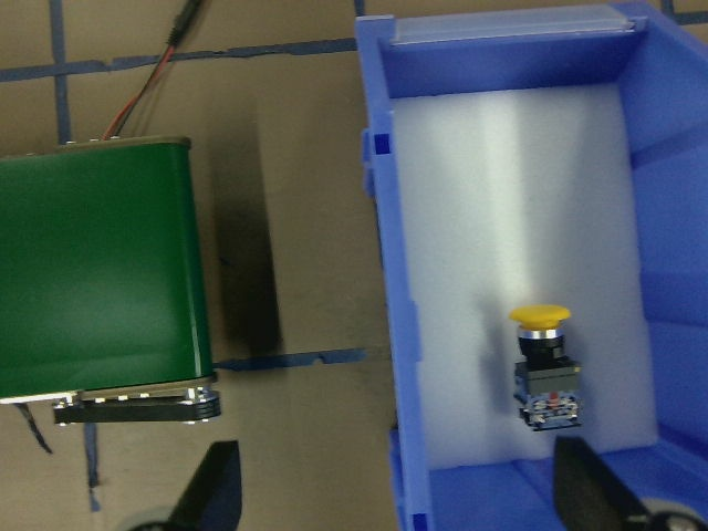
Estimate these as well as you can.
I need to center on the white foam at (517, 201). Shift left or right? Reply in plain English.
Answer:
Hmm, right.
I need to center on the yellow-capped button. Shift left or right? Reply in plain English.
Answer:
Hmm, right.
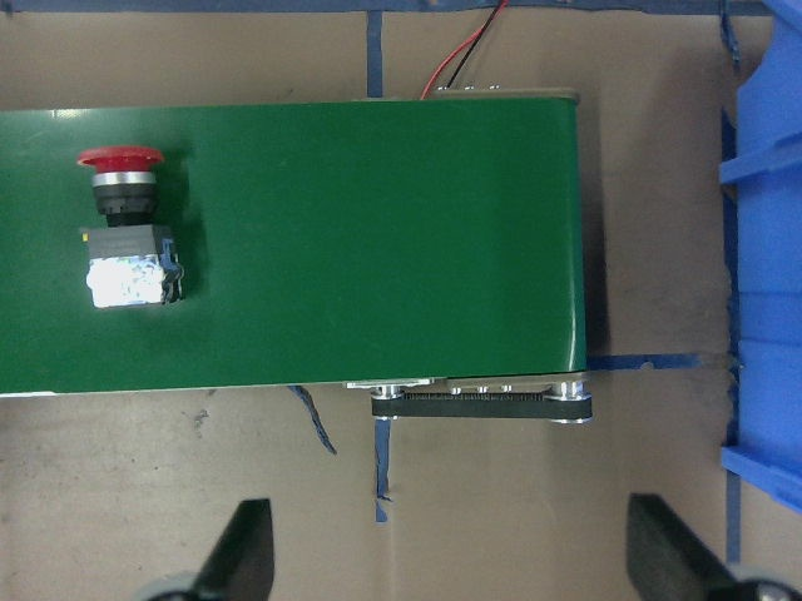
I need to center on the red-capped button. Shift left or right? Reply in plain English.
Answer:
Hmm, left.
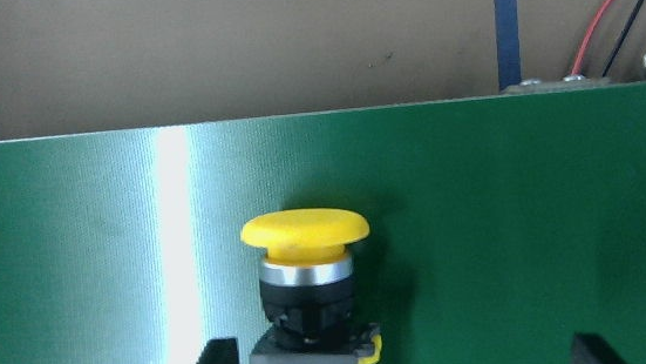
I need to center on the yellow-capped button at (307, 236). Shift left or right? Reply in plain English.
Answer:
Hmm, left.
